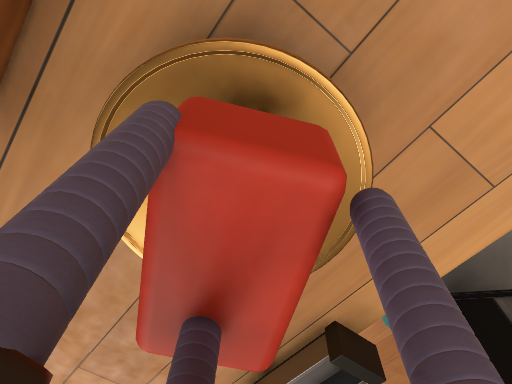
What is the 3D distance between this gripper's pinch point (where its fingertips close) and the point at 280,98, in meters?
0.07

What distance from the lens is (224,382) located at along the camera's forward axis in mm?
471

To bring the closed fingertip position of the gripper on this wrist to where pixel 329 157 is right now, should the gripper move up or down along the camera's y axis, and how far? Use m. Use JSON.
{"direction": "up", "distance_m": 0.018}

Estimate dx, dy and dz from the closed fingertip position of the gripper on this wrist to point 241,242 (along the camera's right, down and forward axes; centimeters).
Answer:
(-0.2, 1.1, -2.2)

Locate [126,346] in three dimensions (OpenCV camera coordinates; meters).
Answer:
(-0.165, 0.197, 0.438)

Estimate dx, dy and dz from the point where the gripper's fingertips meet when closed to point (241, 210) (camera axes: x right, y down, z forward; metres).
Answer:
(-0.001, -0.001, -0.028)

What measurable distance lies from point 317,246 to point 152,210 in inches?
2.28

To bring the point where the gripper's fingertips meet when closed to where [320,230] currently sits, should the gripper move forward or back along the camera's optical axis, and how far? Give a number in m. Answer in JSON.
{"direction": "back", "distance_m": 0.025}

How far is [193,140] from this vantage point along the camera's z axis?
0.342 ft

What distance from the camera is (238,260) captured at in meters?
0.12

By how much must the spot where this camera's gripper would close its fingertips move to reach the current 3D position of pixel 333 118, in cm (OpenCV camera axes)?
(4.6, -4.8, 5.0)

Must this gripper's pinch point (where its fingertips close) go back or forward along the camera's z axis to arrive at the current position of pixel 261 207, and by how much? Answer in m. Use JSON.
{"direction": "back", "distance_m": 0.029}

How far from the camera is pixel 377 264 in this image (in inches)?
3.89

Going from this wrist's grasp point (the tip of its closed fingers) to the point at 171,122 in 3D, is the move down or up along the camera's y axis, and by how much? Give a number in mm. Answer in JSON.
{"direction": "up", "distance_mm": 28}

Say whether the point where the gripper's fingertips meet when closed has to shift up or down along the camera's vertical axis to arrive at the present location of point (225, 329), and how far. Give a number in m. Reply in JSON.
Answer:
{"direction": "down", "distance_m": 0.050}

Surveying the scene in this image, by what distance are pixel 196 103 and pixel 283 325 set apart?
0.09m

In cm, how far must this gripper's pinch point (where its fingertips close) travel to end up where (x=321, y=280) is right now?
25.7

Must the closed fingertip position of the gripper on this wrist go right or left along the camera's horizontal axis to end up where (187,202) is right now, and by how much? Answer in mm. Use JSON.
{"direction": "left", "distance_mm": 19}

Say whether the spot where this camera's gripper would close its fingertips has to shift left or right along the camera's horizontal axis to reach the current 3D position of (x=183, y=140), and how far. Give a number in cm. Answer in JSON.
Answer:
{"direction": "left", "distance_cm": 1.9}

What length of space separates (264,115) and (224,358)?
106 mm
